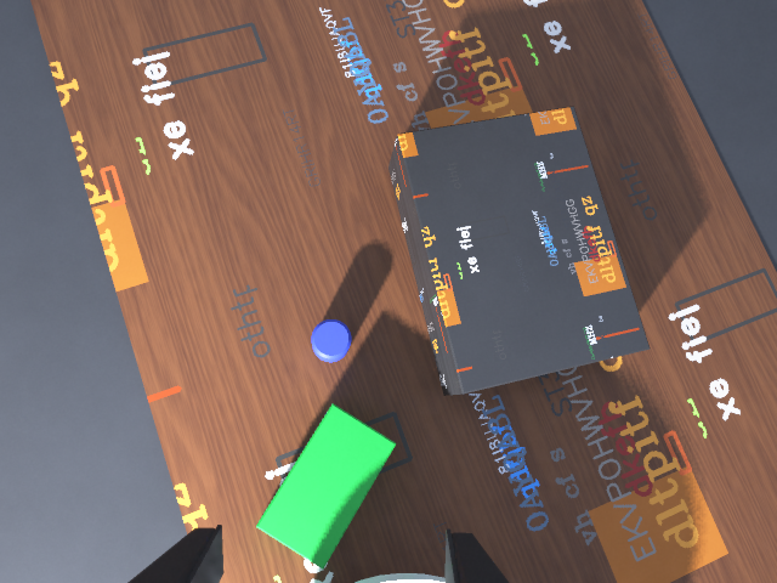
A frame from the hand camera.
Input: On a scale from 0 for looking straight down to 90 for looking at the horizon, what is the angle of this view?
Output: Approximately 14°.
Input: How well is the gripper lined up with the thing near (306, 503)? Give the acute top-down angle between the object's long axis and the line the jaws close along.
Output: Approximately 59°.
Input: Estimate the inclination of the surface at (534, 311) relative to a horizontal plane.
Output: Approximately 0°.
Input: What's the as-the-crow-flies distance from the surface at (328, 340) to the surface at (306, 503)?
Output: Approximately 8 cm.
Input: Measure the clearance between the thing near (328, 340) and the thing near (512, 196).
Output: Approximately 4 cm.
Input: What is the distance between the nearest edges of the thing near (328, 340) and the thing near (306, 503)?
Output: Approximately 2 cm.
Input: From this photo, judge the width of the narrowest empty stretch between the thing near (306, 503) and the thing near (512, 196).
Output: Approximately 4 cm.
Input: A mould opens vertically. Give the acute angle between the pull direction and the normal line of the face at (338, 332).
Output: Approximately 1°.
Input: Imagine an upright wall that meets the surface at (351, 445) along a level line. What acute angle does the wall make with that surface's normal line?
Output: Approximately 0°.
